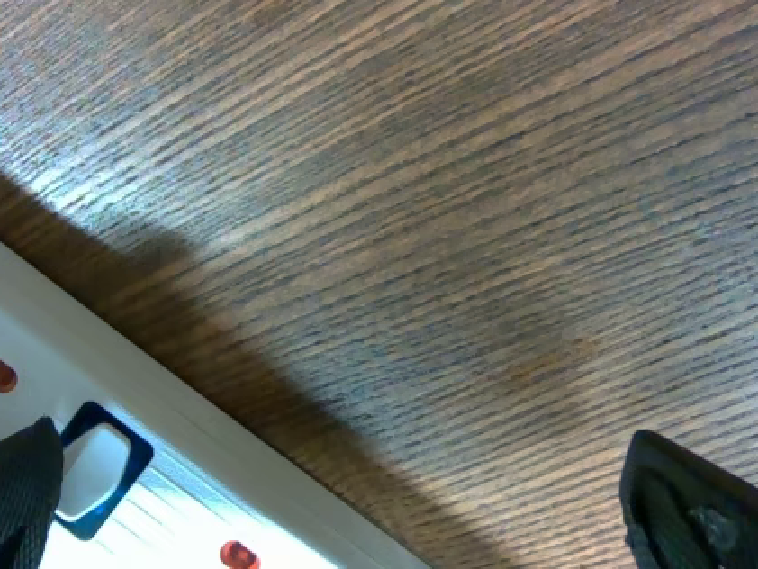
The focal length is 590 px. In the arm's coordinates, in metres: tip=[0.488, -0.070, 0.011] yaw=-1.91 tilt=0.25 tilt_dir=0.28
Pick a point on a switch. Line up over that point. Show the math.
Switch: at (98, 452)
Where the gripper would land: (357, 395)
Offset right in the image ≈ -0.043 m
Offset up in the image ≈ -0.004 m
Image right, in the arm's axes = (cos(yaw), sin(yaw)) = (cos(-1.91), sin(-1.91)) = (-0.333, -0.943)
Image up, in the arm's axes = (-sin(yaw), cos(yaw)) = (0.943, -0.333)
Move = offset right × image right + offset up × image up = -0.043 × (-0.333, -0.943) + (-0.004) × (0.943, -0.333) = (0.011, 0.042) m
New position = tip + move = (0.488, -0.070) + (0.011, 0.042) = (0.499, -0.028) m
Distance to move = √(0.011² + 0.042²) = 0.043 m
Already lined up (within 0.02 m)? 0.043 ≥ 0.02, so no
